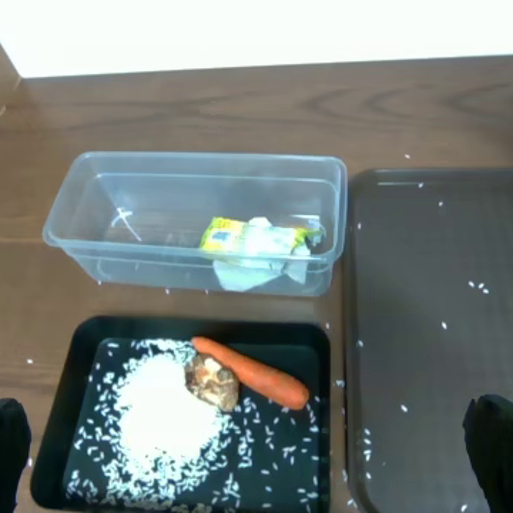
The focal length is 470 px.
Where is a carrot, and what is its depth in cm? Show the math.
Location: (260, 376)
Edge pixels: (194, 344), (306, 400)
Size in the image = √((306 - 194)² + (400 - 344)²) = 125 px
True size ≈ 13.0 cm
Depth = focal length · true size / size in the image = 470 · 13.0 / 125 = 48.9 cm
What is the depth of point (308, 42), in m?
0.72
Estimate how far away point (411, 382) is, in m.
0.46
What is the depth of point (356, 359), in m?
0.48
